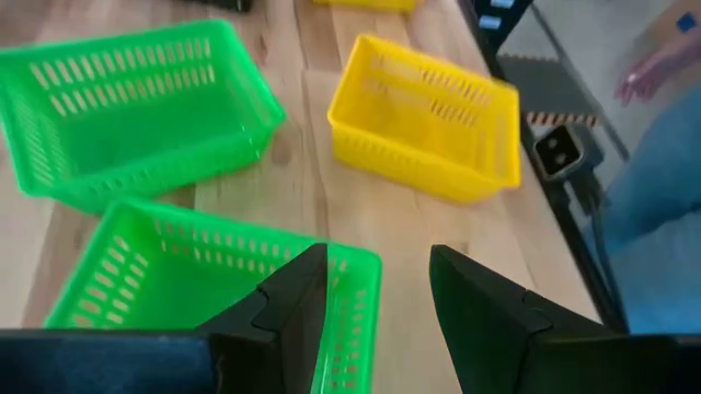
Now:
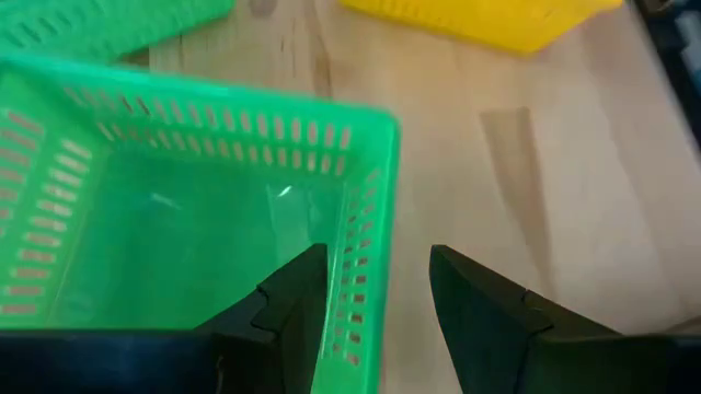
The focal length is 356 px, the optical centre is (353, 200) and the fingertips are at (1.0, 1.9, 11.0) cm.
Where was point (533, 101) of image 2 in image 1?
[471, 237]
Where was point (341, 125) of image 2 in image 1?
[340, 256]
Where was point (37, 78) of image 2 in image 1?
[141, 216]
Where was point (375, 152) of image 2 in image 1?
[362, 278]
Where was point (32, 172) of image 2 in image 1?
[116, 279]
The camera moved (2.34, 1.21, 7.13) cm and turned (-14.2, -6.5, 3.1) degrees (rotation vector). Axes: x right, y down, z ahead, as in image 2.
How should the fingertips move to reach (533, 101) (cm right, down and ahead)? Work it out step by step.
In image 1: (471, 237)
Lens distortion: small
Without the rotation = (471, 237) rotated by (14.2, 6.5, -3.1) degrees = (519, 140)
Disparity in y = 140 - 101 = 39 px
Pixels from centre = 140 - 200 = -60 px
Depth = (focal length × move down - pixels from centre × move ahead) / disparity = (356 × 1.21 - (-60) × 7.13) / 39 = (430.76 - (-427.8)) / 39 = 858.56 / 39 = 22.0 cm
Right of the camera ≈ 11.3 cm
Down from the camera ≈ -6.2 cm
Offset = (right, down, depth) - fingertips = (11.3, -6.2, 22.0) - (1.0, 1.9, 11.0) = (10.3, -8.1, 11.0) cm
Between the fingers? no
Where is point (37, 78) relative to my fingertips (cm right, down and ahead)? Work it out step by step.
In image 1: (141, 216)
Lens distortion: small
Without the rotation = (141, 216) rotated by (14.2, 6.5, -3.1) degrees = (189, 138)
Disparity in x = 189 - 37 = 152 px
Pixels from centre = 189 - 353 = -164 px
Depth = (focal length × move right - pixels from centre × move ahead) / disparity = (356 × 2.34 - (-164) × 7.13) / 152 = (833.04 - (-1169.32)) / 152 = 2002.36 / 152 = 13.2 cm
Right of the camera ≈ -11.9 cm
Down from the camera ≈ -4.6 cm
Offset = (right, down, depth) - fingertips = (-11.9, -4.6, 13.2) - (1.0, 1.9, 11.0) = (-12.9, -6.5, 2.2) cm
Between the fingers? no
